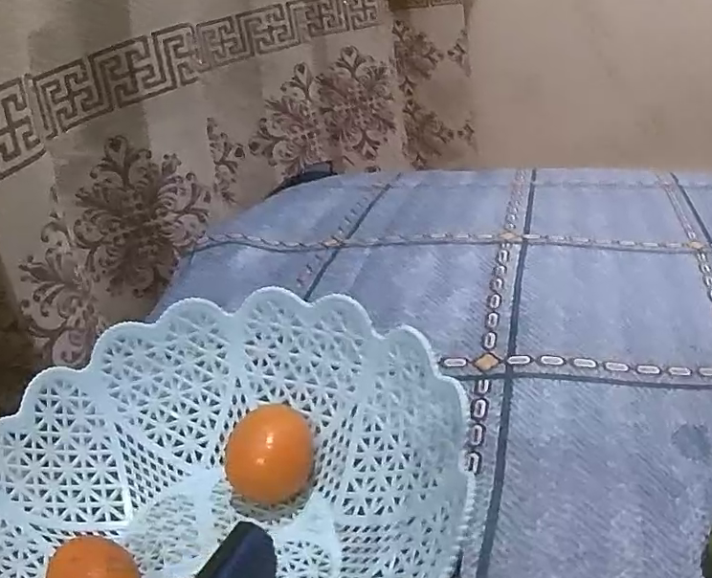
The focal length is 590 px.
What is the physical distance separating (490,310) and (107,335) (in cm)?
20.1

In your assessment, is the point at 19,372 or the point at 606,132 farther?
the point at 606,132

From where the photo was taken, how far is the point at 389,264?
0.378 metres

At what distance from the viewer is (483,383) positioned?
271mm

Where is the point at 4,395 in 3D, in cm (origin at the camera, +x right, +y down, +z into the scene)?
(-24.1, 5.9, 34.1)

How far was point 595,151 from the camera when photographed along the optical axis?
1.057 metres

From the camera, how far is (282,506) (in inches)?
8.99

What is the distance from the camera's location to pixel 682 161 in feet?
3.251

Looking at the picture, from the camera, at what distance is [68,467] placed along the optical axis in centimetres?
24.3

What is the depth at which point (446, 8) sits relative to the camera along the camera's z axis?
1.001m

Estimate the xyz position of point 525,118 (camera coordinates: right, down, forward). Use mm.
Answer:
(315, -339, 1083)

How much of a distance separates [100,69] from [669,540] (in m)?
0.469

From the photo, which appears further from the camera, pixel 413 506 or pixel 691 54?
pixel 691 54

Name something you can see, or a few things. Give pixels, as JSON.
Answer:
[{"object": "lace basket", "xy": [369, 396]}]

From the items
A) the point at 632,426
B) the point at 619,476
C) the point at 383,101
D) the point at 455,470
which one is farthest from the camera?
the point at 383,101

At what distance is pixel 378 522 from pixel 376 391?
0.054 metres

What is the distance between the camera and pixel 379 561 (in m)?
0.187

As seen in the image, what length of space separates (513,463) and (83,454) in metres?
0.197
